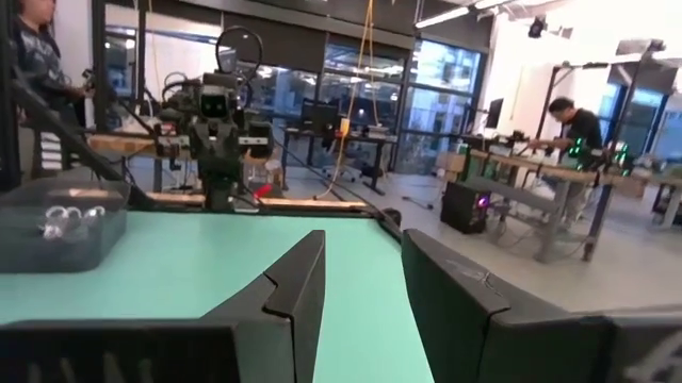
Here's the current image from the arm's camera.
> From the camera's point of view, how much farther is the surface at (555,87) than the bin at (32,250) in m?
3.30 meters
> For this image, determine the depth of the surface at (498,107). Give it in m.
3.96 meters
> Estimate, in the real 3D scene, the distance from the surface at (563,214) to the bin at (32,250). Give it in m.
3.52 meters
